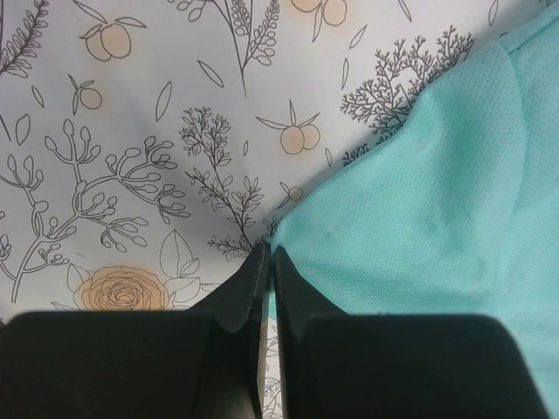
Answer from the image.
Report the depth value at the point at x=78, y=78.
I'd estimate 10.7 centimetres.

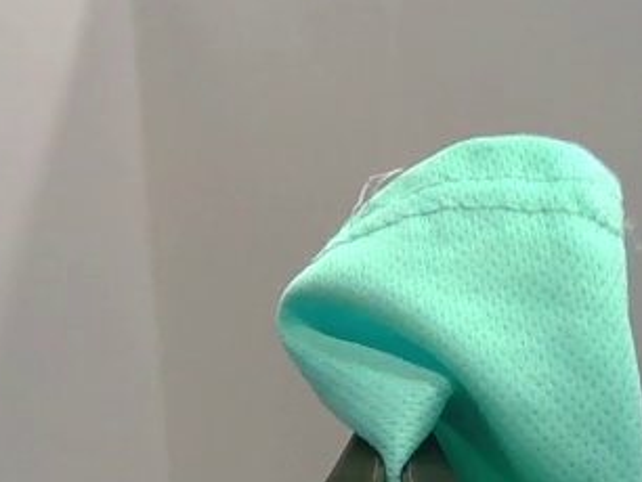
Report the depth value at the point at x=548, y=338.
I'd estimate 12.3 centimetres.

